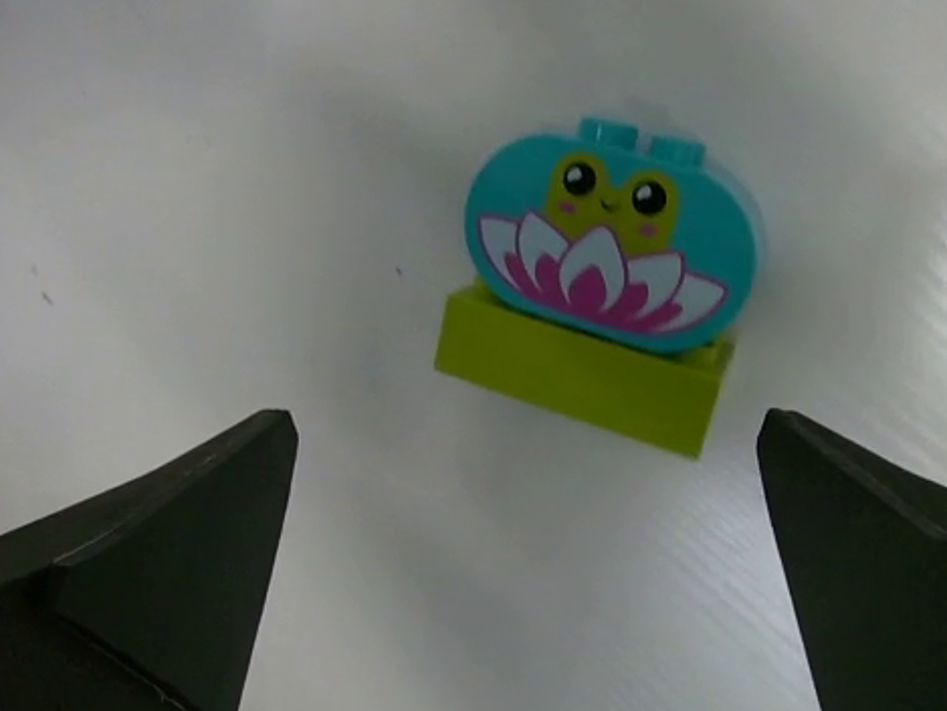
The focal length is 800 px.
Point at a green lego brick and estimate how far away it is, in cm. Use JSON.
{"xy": [643, 396], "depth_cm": 16.9}
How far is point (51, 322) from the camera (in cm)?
26.3
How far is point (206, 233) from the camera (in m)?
0.235
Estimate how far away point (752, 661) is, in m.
0.207
